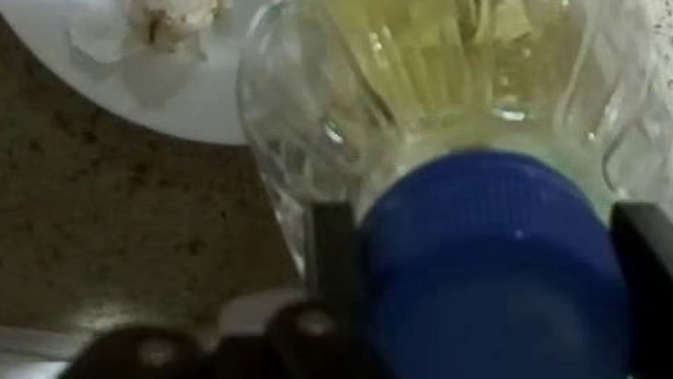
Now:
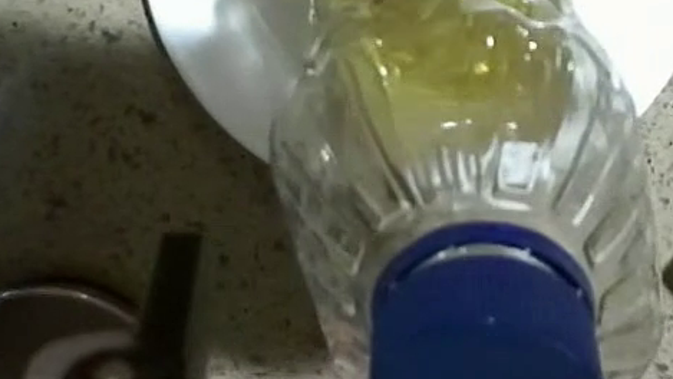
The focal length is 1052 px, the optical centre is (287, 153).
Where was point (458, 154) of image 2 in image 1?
moved
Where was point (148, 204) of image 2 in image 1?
out of view
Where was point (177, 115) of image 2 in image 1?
out of view
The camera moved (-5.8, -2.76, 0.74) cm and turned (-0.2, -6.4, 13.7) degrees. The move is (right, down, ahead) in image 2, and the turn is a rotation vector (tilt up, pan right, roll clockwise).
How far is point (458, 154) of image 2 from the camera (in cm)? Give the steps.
Match in image 1: it moved, so can't triangulate
Depth by eye ≈ 19.9 cm
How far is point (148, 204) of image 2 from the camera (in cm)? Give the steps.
Match in image 1: out of view, so can't triangulate
Depth by eye ≈ 50.9 cm
